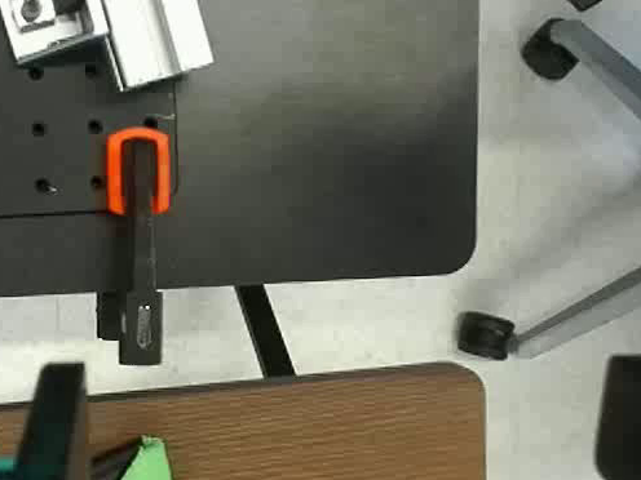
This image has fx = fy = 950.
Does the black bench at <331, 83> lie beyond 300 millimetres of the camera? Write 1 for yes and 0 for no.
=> 1
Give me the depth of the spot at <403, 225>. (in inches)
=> Depth: 19 inches.
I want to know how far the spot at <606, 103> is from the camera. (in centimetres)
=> 139 centimetres or so.
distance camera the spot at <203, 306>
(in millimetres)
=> 1270 millimetres.
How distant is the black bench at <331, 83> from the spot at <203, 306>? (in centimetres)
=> Around 83 centimetres, point to point.
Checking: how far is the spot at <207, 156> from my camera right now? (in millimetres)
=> It's 461 millimetres away.
